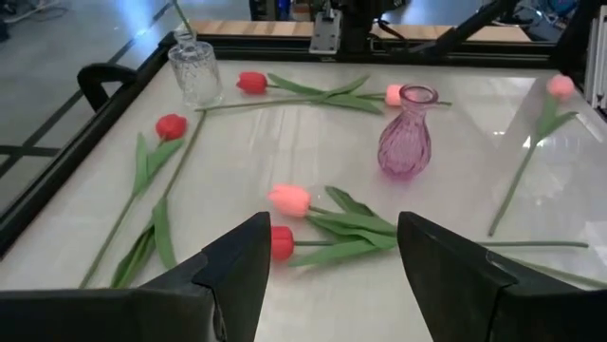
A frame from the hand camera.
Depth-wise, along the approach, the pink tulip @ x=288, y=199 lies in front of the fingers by 195mm.
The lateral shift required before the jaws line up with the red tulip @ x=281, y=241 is 34mm left.
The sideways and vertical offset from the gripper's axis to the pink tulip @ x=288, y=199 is 29mm left and 78mm down.
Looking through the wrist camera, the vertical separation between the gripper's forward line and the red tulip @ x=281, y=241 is 100mm down.
